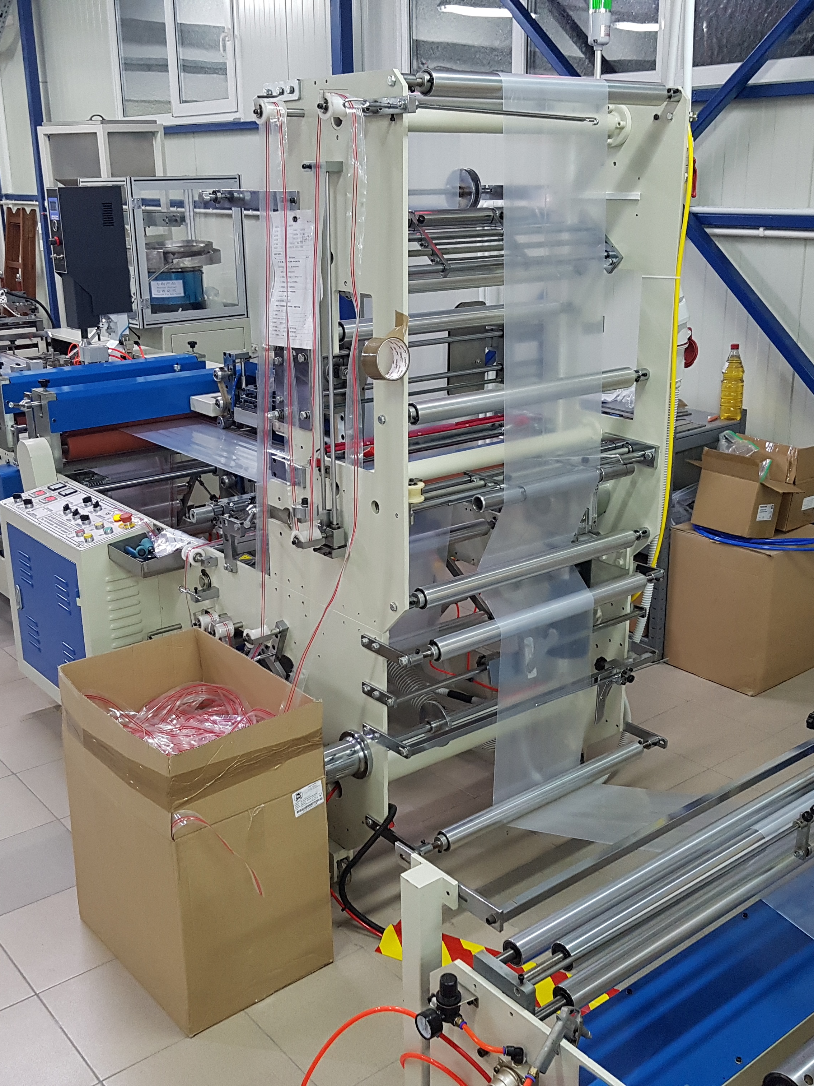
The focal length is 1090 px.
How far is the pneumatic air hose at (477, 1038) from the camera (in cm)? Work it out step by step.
Edges: (457, 1022), (503, 1054)
True span ≈ 8.5 cm
Span in pixels = √((503 − 457)² + (1054 − 1022)²) = 56 px
Distance = focal length × true span / span in pixels = 1090 × 8.5 / 56 = 165.4 cm
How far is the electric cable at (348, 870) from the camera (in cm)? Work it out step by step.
Edges: (392, 803), (380, 936)
True span ≈ 33.0 cm
Span in pixels = √((392 − 380)² + (936 − 803)²) = 134 px
Distance = focal length × true span / span in pixels = 1090 × 33.0 / 134 = 268.4 cm
